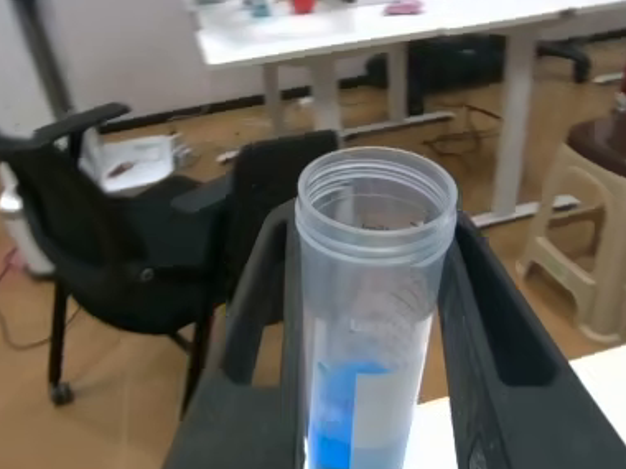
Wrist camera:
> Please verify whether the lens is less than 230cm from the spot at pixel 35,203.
Yes
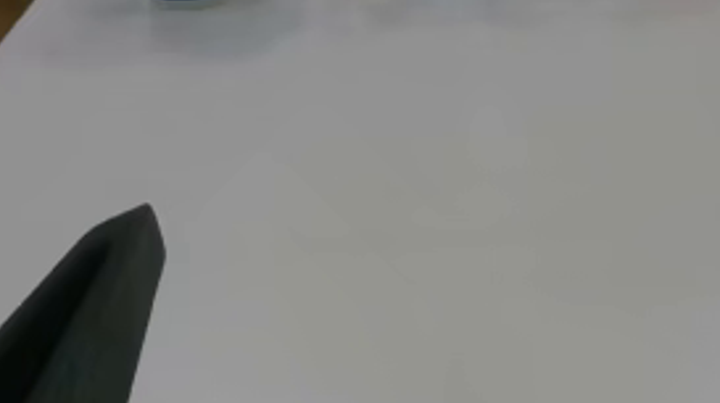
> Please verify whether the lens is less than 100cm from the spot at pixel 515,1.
Yes
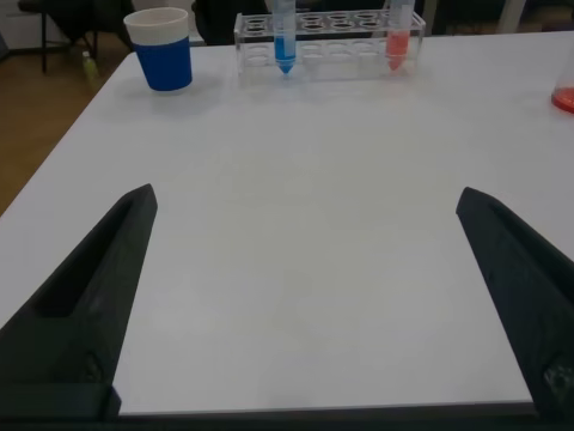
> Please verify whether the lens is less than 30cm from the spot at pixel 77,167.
No
